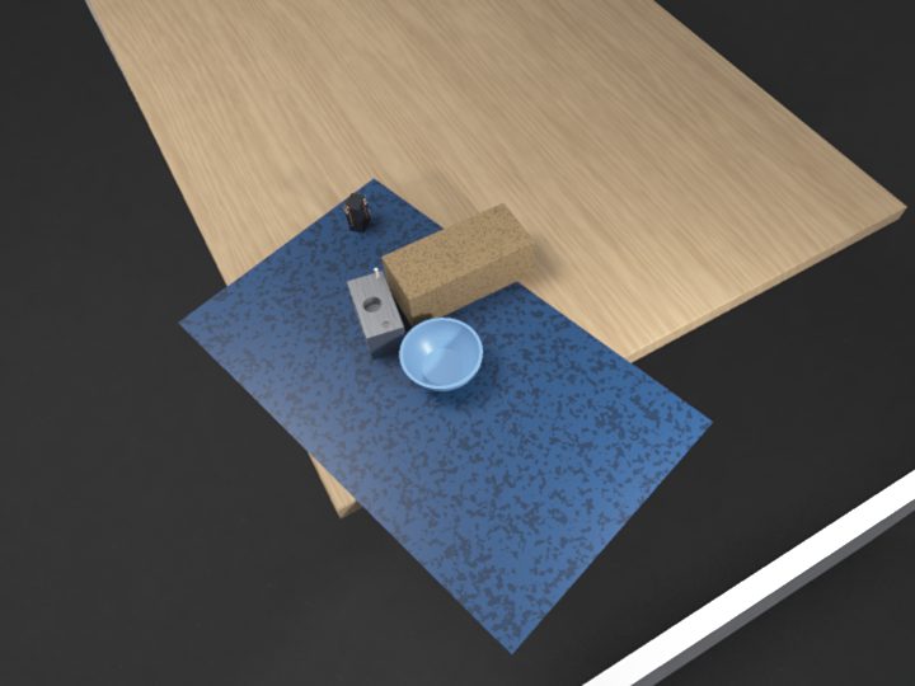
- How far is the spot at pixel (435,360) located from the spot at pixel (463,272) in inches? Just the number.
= 4.7
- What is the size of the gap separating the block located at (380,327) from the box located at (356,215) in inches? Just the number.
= 4.6
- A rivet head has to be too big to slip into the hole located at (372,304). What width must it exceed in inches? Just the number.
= 1.0
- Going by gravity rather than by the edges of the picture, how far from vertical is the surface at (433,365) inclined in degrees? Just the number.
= 90
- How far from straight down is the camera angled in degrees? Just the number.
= 32
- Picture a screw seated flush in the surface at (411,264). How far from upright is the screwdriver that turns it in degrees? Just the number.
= 0
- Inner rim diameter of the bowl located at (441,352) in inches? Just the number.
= 3.8
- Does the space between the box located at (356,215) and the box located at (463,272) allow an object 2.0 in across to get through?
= Yes
